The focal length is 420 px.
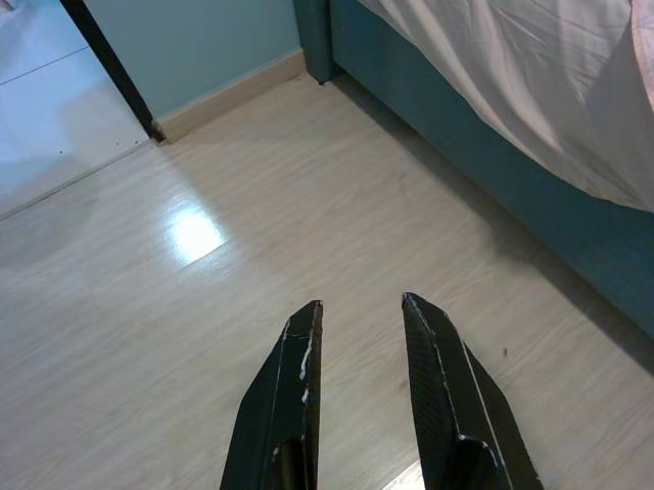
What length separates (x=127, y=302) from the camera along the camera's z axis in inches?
32.03

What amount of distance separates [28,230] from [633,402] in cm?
120.2

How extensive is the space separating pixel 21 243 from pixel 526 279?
1.044 m

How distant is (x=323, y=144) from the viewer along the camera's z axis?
0.966 m

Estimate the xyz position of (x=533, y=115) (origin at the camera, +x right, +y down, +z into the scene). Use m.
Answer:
(0.259, -0.163, 0.535)

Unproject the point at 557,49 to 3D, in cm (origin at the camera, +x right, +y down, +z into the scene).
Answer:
(25.6, -22.1, 47.5)

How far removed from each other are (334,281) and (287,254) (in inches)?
4.39

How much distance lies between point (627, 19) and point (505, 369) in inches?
19.50

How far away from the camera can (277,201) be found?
89.8 cm

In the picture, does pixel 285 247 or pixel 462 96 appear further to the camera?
pixel 285 247

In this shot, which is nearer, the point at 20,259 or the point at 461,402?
the point at 461,402

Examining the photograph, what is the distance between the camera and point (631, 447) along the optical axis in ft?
1.984

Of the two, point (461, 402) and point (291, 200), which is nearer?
point (461, 402)

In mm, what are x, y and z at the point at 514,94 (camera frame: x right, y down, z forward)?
(237, -194, 543)

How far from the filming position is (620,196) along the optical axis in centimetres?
49.9

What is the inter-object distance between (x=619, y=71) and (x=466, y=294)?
420mm

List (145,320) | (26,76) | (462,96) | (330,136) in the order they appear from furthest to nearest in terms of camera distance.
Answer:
(26,76) > (330,136) > (145,320) > (462,96)

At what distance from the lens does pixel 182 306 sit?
79.6 cm

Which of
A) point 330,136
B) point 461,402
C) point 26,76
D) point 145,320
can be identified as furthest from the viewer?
point 26,76

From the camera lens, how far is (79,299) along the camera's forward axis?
2.721 ft

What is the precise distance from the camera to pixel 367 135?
966 millimetres

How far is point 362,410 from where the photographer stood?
658mm

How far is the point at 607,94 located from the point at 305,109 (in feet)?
2.326
